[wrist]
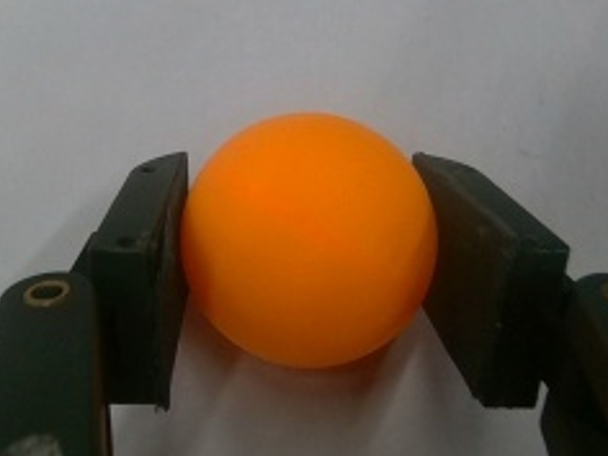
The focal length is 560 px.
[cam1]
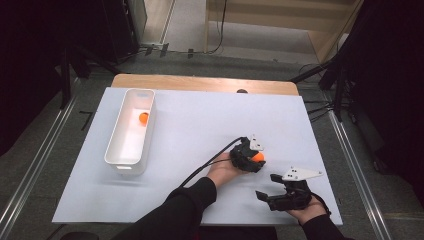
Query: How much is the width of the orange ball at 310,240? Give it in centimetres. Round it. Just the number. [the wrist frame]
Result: 3
